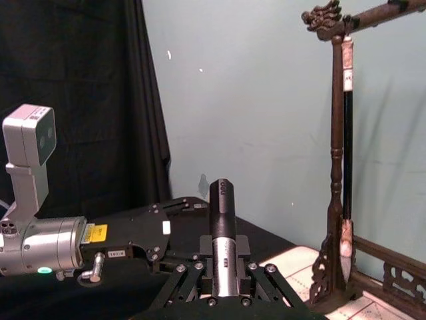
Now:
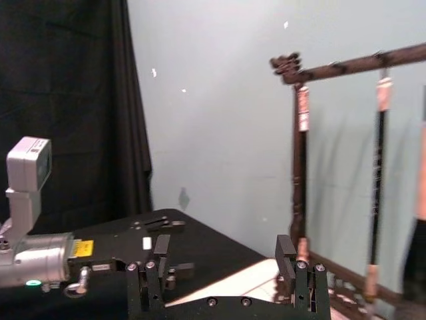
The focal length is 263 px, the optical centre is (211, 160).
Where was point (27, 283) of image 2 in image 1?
[38, 270]
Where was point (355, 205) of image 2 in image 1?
[405, 183]
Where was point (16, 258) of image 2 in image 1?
[25, 243]
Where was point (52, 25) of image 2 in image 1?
[63, 8]
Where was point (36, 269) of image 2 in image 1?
[47, 254]
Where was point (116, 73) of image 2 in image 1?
[130, 57]
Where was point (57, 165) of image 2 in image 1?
[74, 153]
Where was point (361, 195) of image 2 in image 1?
[413, 170]
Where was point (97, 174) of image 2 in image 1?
[115, 162]
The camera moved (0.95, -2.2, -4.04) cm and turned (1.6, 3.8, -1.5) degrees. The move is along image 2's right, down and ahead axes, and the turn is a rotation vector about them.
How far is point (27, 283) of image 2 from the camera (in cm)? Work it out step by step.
Same point in image 1: (38, 270)
Lens distortion: small
With the camera's turn undone = (38, 270) rotated by (-1.6, -3.8, 1.5) degrees = (6, 279)
Parallax in x = 6 − 27 = -21 px
Pixels from centre = 6 − 211 = -205 px
Depth = (focal length × move right − pixels from centre × move ahead) ÷ parallax = (263 × 0.95 − (-205) × (-4.04)) ÷ (-21) = (249.85 − 828.2) ÷ (-21) = -578.35 ÷ (-21) = 27.5 cm
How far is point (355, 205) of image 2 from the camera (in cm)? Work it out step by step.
Same point in image 1: (405, 183)
Lens distortion: small
With the camera's turn undone = (405, 183) rotated by (-1.6, -3.8, 1.5) degrees = (379, 194)
Parallax in x = 379 − 355 = 24 px
Pixels from centre = 379 − 211 = 168 px
Depth = (focal length × move right − pixels from centre × move ahead) ÷ parallax = (263 × 0.95 − 168 × (-4.04)) ÷ 24 = (249.85 − (-678.72)) ÷ 24 = 928.57 ÷ 24 = 38.7 cm
